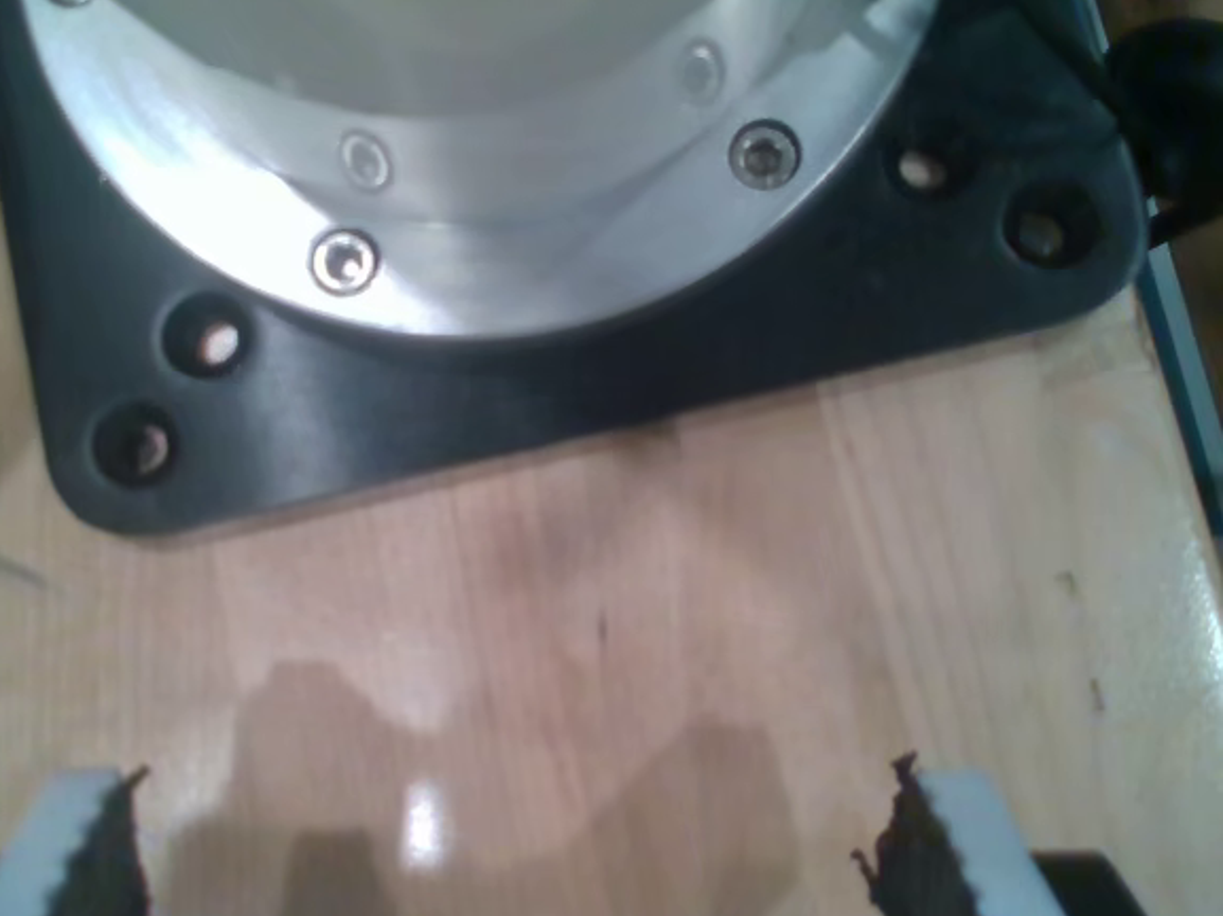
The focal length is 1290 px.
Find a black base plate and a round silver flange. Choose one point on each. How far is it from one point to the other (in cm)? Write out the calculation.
Black base plate: at (566, 384), depth ≈ 16.7 cm
Round silver flange: at (505, 185), depth ≈ 15.6 cm
Difference across the image ≈ 2.5 cm
Depth difference = 16.7 - 15.6 = 1.1 cm
Total distance = sqrt(difference across the image^2 + depth difference^2) = sqrt(2.5^2 + 1.1^2) = 2.7 cm
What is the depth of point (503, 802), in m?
0.17
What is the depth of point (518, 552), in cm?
17.0
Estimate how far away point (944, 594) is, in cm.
16.5
